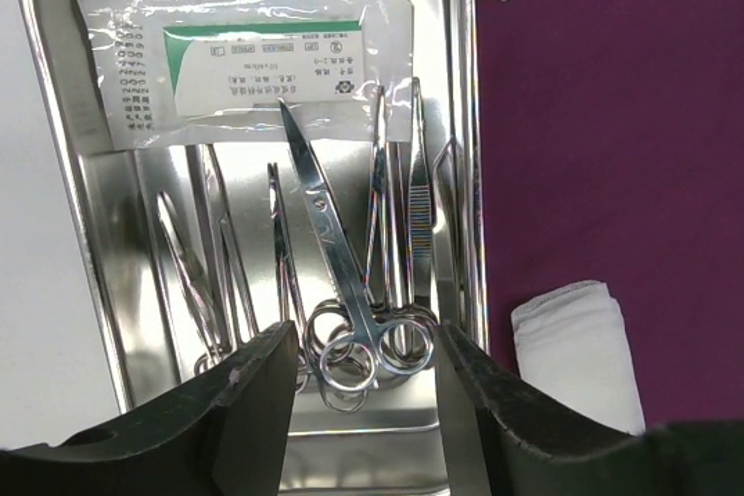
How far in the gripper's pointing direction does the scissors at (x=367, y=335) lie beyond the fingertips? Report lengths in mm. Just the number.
57
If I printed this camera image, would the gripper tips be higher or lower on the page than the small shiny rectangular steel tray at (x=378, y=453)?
higher
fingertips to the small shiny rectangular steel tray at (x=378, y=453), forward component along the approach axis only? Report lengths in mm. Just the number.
17
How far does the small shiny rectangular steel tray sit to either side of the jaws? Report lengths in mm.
right 3
